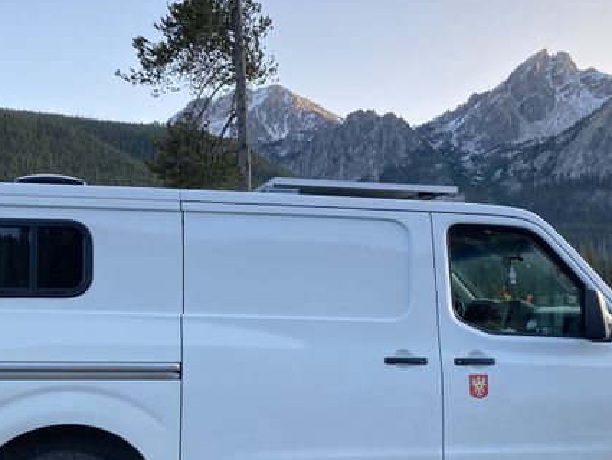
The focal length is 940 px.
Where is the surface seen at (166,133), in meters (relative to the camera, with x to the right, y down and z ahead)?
(-3.06, -2.10, 20.55)

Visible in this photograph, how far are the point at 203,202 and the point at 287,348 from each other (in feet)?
3.11

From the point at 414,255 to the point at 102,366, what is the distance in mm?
1931

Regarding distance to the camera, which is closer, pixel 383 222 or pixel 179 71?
pixel 383 222

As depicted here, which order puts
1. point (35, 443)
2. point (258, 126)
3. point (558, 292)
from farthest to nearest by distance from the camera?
point (258, 126) > point (558, 292) > point (35, 443)

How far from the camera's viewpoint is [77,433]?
197 inches

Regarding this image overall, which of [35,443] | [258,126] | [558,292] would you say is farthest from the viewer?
[258,126]

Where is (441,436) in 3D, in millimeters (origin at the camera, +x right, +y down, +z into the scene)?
(782, 1191, 5372)

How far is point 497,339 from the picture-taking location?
5629 mm

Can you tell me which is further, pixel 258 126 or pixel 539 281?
pixel 258 126

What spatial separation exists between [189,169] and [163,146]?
0.94 m

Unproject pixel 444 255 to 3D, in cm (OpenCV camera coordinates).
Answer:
(83, 16, 565)

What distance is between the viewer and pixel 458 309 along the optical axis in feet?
18.6

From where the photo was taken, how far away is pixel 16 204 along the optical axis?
4.98m

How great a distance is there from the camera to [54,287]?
16.4ft

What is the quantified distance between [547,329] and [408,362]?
39.1 inches

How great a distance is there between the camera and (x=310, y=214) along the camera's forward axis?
544 cm

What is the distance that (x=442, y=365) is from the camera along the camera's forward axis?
5443 mm

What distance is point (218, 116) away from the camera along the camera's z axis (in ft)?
65.8

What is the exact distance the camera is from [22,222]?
4991mm

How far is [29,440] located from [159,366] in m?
0.81

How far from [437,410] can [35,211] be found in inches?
99.2
